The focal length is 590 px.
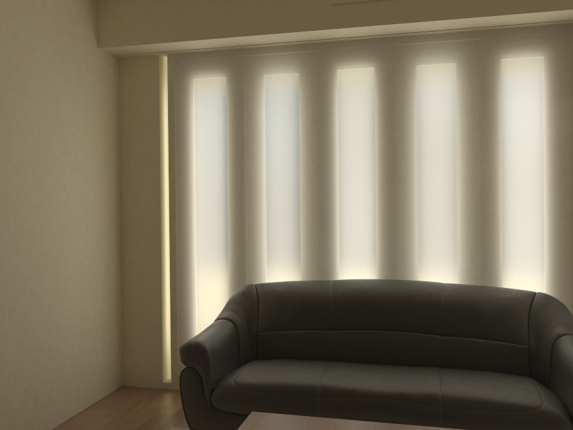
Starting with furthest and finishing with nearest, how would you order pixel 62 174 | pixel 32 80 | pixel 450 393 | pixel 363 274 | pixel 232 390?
1. pixel 363 274
2. pixel 62 174
3. pixel 32 80
4. pixel 232 390
5. pixel 450 393

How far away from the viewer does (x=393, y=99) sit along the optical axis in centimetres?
414

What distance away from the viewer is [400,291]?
12.6 feet

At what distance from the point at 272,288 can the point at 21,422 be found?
1.74 meters

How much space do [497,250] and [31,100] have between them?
3.15 metres

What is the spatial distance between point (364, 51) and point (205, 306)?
2.21m

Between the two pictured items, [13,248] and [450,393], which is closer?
[450,393]

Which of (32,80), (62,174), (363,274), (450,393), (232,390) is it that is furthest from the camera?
(363,274)

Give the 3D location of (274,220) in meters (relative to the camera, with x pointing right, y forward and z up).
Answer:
(-0.09, 4.37, -0.04)

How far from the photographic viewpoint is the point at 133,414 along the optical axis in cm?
409

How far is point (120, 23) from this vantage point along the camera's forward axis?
430 cm

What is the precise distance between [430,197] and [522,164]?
63 cm

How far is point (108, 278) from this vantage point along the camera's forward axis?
4.51m

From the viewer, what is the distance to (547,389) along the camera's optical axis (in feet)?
10.8

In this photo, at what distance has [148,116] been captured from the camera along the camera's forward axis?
4.59 m

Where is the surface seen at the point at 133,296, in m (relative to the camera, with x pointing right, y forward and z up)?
(-1.21, 4.68, -0.64)

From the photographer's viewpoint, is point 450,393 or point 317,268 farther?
point 317,268

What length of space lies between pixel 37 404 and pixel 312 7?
312 centimetres

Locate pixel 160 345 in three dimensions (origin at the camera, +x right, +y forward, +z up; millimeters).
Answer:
(-984, 4632, -1019)

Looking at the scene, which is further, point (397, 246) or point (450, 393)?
point (397, 246)

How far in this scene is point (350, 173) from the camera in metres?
4.23

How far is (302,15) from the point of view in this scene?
3.99 meters

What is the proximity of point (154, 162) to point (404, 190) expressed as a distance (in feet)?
6.29
